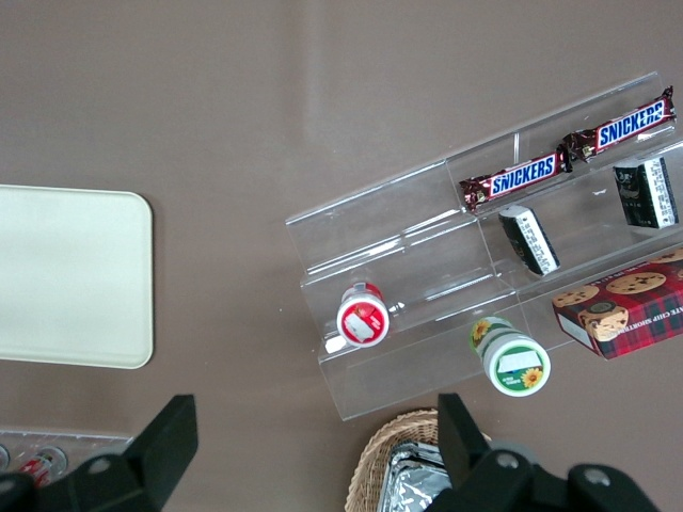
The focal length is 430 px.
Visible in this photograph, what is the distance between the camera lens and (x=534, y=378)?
1.127 feet

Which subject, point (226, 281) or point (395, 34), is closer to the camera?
point (395, 34)

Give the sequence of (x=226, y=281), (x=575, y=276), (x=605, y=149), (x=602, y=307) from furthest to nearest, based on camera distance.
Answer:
1. (x=226, y=281)
2. (x=575, y=276)
3. (x=605, y=149)
4. (x=602, y=307)

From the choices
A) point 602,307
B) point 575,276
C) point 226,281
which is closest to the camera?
point 602,307

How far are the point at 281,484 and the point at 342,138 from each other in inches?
20.24

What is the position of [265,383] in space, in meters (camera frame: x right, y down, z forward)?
(-0.120, 0.190, 0.615)

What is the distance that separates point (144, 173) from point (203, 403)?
33.9 cm

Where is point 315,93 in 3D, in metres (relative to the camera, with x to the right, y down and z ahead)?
(-0.043, -0.209, 0.555)

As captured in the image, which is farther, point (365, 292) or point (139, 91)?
point (139, 91)

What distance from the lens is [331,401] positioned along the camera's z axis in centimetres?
61.5

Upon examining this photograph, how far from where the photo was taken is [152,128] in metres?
0.57

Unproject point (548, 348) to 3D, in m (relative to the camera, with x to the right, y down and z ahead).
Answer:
(0.239, 0.114, 0.508)

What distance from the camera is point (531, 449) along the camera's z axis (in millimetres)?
612

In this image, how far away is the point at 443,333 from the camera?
54.1 centimetres

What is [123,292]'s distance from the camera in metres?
0.61

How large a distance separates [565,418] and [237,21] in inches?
27.39

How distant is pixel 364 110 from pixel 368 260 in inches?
7.83

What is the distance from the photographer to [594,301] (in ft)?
1.26

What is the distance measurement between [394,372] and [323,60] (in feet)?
1.34

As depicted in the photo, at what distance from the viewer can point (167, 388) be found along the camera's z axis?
62.5cm

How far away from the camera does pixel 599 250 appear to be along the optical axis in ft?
1.82

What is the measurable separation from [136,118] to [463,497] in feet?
2.04
